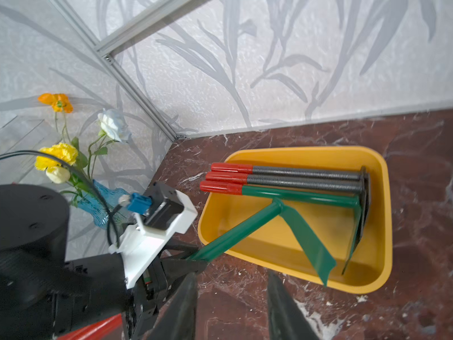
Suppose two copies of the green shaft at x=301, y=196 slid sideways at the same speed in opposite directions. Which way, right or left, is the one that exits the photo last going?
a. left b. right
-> a.
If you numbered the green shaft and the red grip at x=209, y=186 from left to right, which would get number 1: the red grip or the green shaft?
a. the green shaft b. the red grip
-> b.
